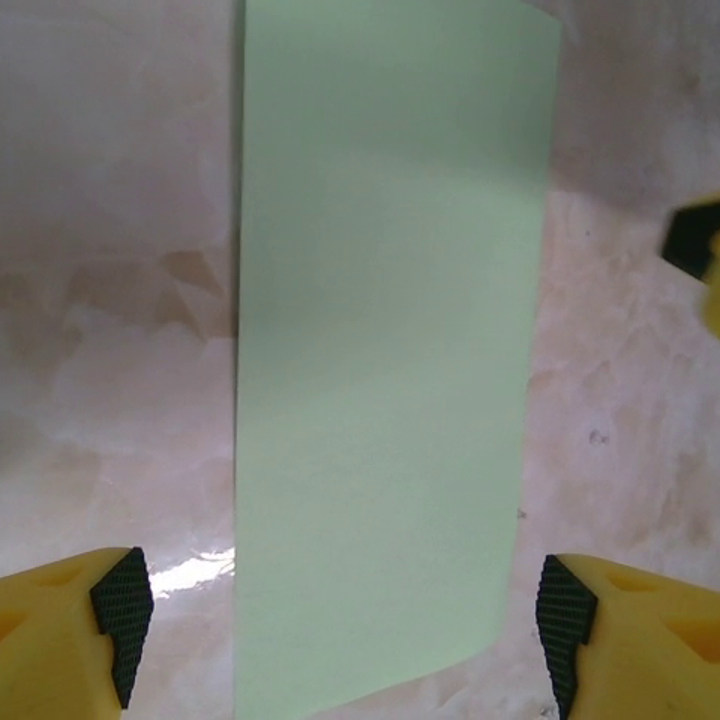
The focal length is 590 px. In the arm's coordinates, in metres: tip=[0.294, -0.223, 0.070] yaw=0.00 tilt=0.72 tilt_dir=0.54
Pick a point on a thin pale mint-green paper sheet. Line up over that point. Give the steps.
Thin pale mint-green paper sheet: at (398, 116)
Where the gripper would land: (200, 490)
Offset right in the image ≈ 0.056 m
Offset up in the image ≈ 0.094 m
Image right, in the arm's axes = (cos(yaw), sin(yaw)) = (cos(0.00), sin(0.00)) = (1.000, 0.000)
Image up, in the arm's axes = (-sin(yaw), cos(yaw)) = (0.000, 1.000)
Move = offset right * image right + offset up * image up = 0.056 * (1.000, 0.000) + 0.094 * (0.000, 1.000) = (0.056, 0.094) m
New position = tip + move = (0.294, -0.223) + (0.056, 0.094) = (0.350, -0.129) m
Distance to move = sqrt(0.056^2 + 0.094^2) = 0.109 m
Already lined up (within 0.02 m)? 0.109 >= 0.02, so no
